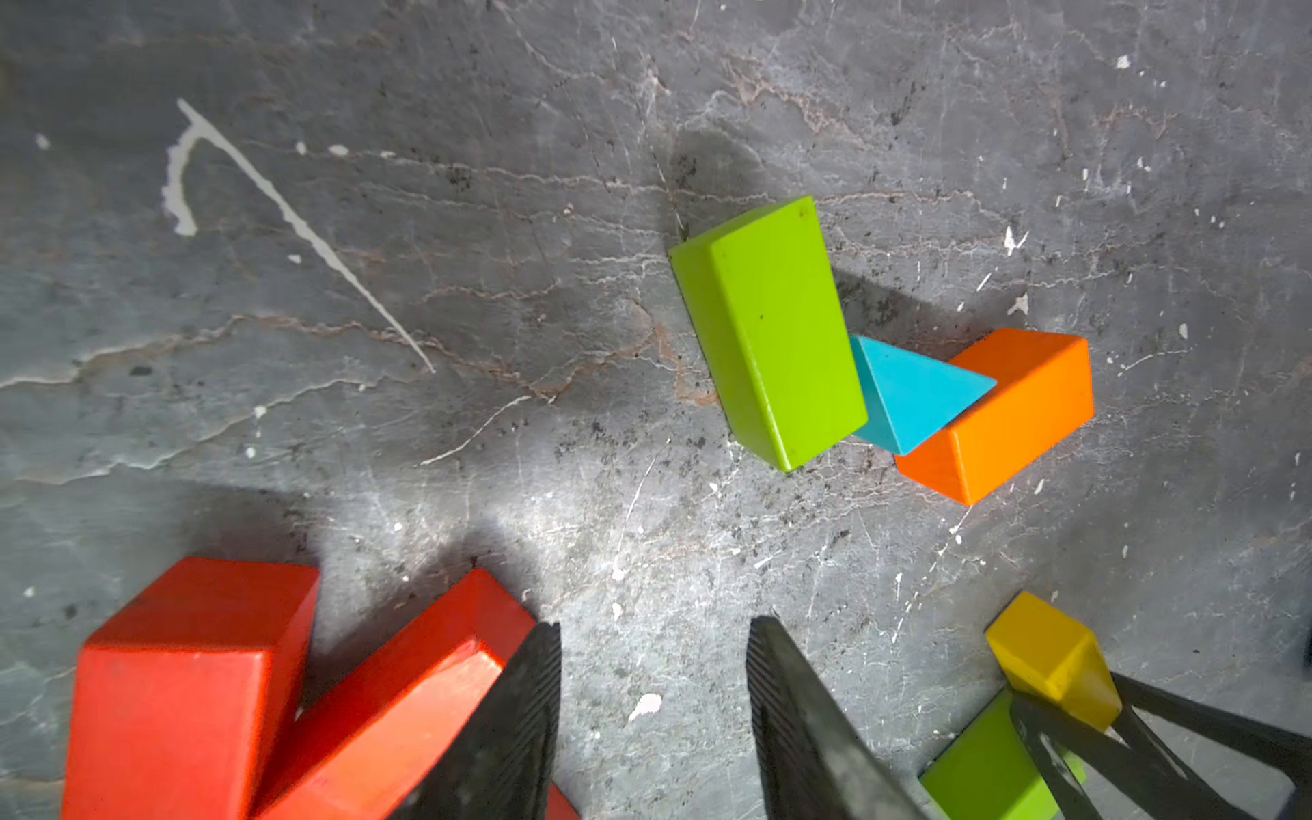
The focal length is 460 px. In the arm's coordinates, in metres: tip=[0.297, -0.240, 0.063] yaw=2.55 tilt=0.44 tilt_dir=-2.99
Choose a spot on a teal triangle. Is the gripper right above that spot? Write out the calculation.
Teal triangle: at (918, 391)
Spot straight below the gripper: (602, 540)
Error right in the image ≈ 0.086 m
Error up in the image ≈ 0.044 m
Image right, in the arm's axes = (cos(yaw), sin(yaw)) = (cos(2.55), sin(2.55)) = (-0.830, 0.558)
Image up, in the arm's axes = (-sin(yaw), cos(yaw)) = (-0.558, -0.830)
Move = error right × image right + error up × image up = 0.086 × (-0.830, 0.558) + 0.044 × (-0.558, -0.830) = (-0.096, 0.011) m
Target = tip + move = (0.297, -0.240) + (-0.096, 0.011) = (0.201, -0.229) m
Length of the move = √((-0.096)² + 0.011²) = 0.097 m
Lined up (within 0.02 m)? 0.097 ≥ 0.02, so no
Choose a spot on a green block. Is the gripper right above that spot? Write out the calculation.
Green block: at (754, 275)
Spot straight below the gripper: (602, 540)
Error right in the image ≈ 0.031 m
Error up in the image ≈ 0.074 m
Image right, in the arm's axes = (cos(yaw), sin(yaw)) = (cos(2.55), sin(2.55)) = (-0.830, 0.558)
Image up, in the arm's axes = (-sin(yaw), cos(yaw)) = (-0.558, -0.830)
Move = error right × image right + error up × image up = 0.031 × (-0.830, 0.558) + 0.074 × (-0.558, -0.830) = (-0.067, -0.044) m
Target = tip + move = (0.297, -0.240) + (-0.067, -0.044) = (0.230, -0.284) m
Length of the move = √((-0.067)² + (-0.044)²) = 0.080 m
Lined up (within 0.02 m)? 0.080 ≥ 0.02, so no
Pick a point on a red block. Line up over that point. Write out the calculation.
Red block: at (362, 747)
Spot straight below the gripper: (602, 540)
Error right in the image ≈ -0.062 m
Error up in the image ≈ -0.025 m
Image right, in the arm's axes = (cos(yaw), sin(yaw)) = (cos(2.55), sin(2.55)) = (-0.830, 0.558)
Image up, in the arm's axes = (-sin(yaw), cos(yaw)) = (-0.558, -0.830)
Move = error right × image right + error up × image up = -0.062 × (-0.830, 0.558) + (-0.025) × (-0.558, -0.830) = (0.065, -0.014) m
Target = tip + move = (0.297, -0.240) + (0.065, -0.014) = (0.362, -0.254) m
Length of the move = √(0.065² + (-0.014)²) = 0.066 m
Lined up already (within 0.02 m)? 0.066 ≥ 0.02, so no
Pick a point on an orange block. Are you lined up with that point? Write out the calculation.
Orange block: at (1032, 411)
Spot straight below the gripper: (602, 540)
Error right in the image ≈ 0.134 m
Error up in the image ≈ 0.035 m
Image right, in the arm's axes = (cos(yaw), sin(yaw)) = (cos(2.55), sin(2.55)) = (-0.830, 0.558)
Image up, in the arm's axes = (-sin(yaw), cos(yaw)) = (-0.558, -0.830)
Move = error right × image right + error up × image up = 0.134 × (-0.830, 0.558) + 0.035 × (-0.558, -0.830) = (-0.131, 0.046) m
Target = tip + move = (0.297, -0.240) + (-0.131, 0.046) = (0.166, -0.194) m
Length of the move = √((-0.131)² + 0.046²) = 0.139 m
Lined up (within 0.02 m)? 0.139 ≥ 0.02, so no
